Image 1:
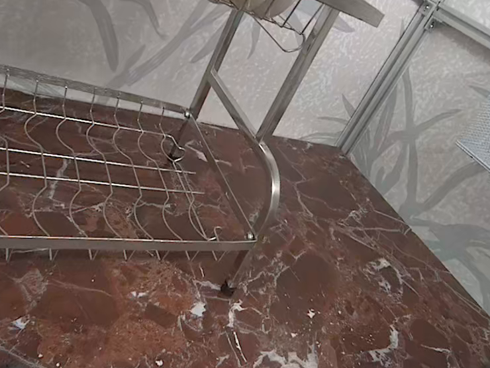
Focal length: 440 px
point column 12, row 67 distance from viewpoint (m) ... 0.59
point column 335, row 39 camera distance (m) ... 0.91
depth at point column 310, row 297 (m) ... 0.60
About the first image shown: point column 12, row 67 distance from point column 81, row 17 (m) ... 0.13
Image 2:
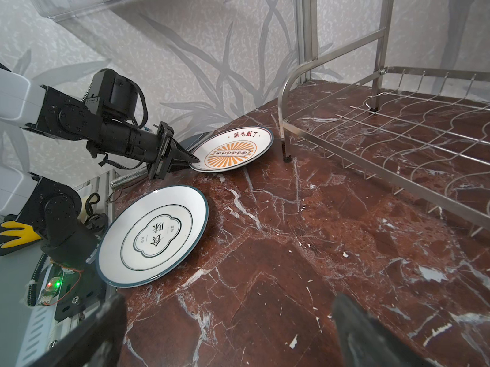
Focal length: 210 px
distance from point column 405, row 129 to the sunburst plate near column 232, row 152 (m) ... 0.34
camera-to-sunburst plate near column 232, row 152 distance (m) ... 0.50
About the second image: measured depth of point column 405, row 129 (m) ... 0.42
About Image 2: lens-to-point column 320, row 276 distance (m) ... 0.25
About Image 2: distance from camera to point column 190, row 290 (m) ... 0.27
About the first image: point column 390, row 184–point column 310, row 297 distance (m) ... 0.50
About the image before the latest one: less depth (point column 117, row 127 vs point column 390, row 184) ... point column 117, row 127
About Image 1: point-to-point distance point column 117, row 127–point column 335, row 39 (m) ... 0.49
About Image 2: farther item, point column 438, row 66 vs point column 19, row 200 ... point column 438, row 66
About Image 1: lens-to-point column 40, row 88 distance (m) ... 0.66
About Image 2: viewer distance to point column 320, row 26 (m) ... 0.67
